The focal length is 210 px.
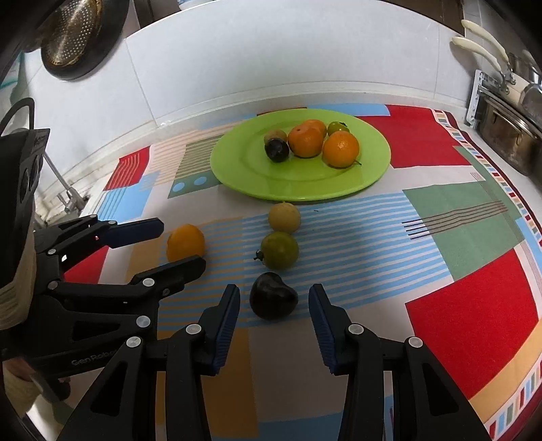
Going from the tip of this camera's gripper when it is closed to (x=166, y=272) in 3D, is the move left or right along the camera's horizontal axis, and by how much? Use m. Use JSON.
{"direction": "left", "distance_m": 0.065}

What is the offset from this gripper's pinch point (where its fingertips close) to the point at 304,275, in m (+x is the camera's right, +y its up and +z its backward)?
(0.021, 0.006, -0.020)

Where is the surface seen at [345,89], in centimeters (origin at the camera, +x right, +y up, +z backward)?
(12.8, 25.7, -29.3)

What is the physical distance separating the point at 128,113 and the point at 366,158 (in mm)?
408

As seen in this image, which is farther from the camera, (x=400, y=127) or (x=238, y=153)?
(x=400, y=127)

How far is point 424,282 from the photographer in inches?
5.01

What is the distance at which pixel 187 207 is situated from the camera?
0.215 m

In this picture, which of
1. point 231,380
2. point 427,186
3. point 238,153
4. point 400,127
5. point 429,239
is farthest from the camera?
point 400,127

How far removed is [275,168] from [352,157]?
85 mm

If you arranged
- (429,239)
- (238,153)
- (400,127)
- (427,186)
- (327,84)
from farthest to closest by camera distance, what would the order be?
(327,84) → (400,127) → (238,153) → (427,186) → (429,239)

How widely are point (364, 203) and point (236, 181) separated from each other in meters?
0.126

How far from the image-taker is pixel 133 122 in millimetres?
292

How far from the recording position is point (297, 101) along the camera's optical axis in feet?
0.997

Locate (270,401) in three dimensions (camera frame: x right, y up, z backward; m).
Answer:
(-0.002, -0.103, -0.098)

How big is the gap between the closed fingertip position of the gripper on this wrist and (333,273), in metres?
0.046

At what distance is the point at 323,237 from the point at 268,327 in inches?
3.26

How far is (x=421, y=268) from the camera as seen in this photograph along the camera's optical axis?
0.135 meters

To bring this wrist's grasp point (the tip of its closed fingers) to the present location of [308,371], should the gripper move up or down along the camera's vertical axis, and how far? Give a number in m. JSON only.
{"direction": "down", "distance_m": 0.049}

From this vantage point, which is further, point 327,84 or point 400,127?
point 327,84

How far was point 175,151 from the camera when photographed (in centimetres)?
30.6

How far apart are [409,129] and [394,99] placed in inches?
3.43

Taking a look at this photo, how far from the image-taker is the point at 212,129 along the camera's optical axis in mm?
311

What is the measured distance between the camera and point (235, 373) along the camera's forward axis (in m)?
0.112

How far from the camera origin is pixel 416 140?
247 mm

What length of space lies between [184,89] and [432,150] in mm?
414

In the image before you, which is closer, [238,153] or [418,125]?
[238,153]

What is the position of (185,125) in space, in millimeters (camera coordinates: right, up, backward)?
(-157, 192, -311)
